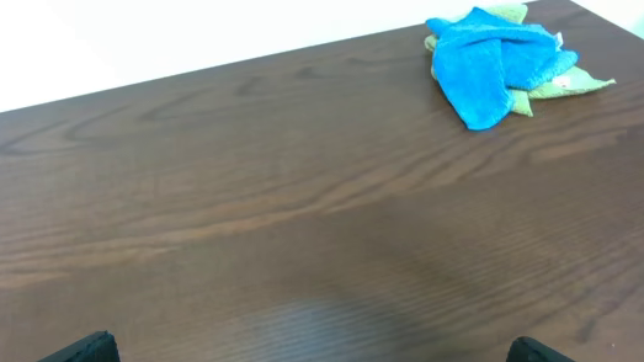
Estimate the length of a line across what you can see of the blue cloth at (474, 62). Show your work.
True span ≈ 12.7 cm
Edge pixels: (442, 87), (525, 25)
Apparent span = sqrt((525 - 442)^2 + (87 - 25)^2) = 104 px
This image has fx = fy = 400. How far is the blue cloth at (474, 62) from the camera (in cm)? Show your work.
Distance = focal length * true span / apparent span = 400 * 12.7 / 104 = 48.8 cm
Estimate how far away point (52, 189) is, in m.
0.46
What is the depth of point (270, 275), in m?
0.35
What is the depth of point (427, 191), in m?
0.40
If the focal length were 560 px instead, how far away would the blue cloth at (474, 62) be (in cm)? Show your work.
Distance = focal length * true span / apparent span = 560 * 12.7 / 104 = 68.4 cm
